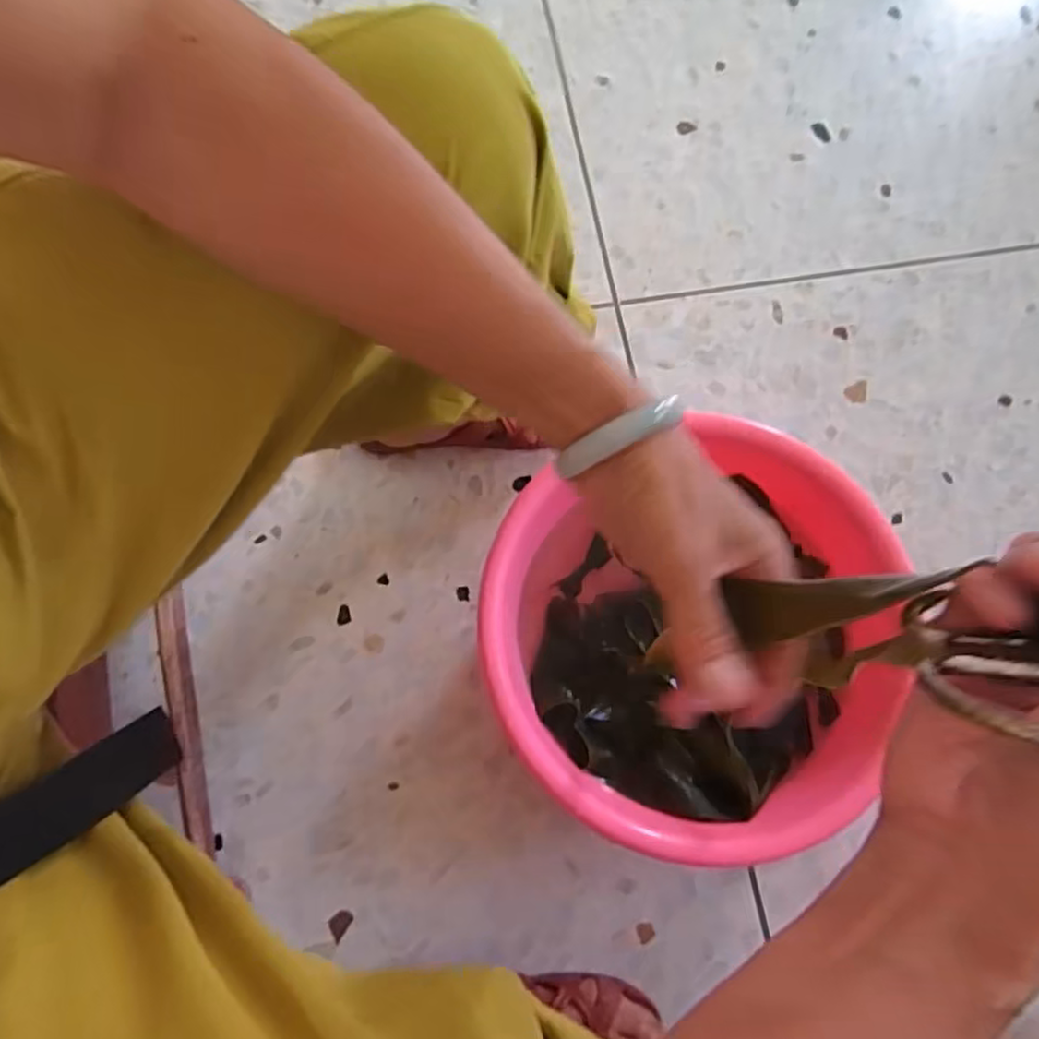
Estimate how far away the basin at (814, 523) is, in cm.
63.6
